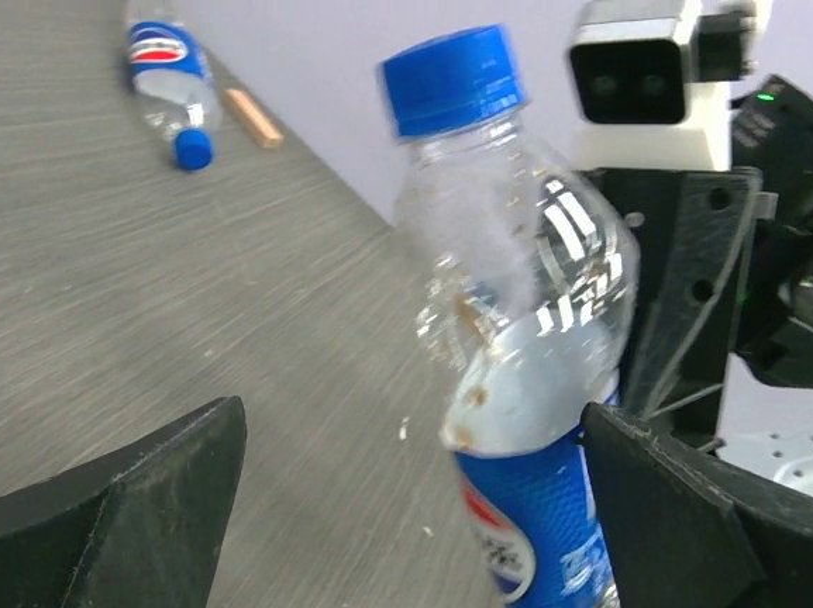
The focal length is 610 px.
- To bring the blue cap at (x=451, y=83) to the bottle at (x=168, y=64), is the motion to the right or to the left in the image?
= left
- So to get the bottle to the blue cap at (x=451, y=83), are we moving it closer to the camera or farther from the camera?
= closer
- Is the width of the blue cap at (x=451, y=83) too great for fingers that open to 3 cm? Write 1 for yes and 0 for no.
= 0
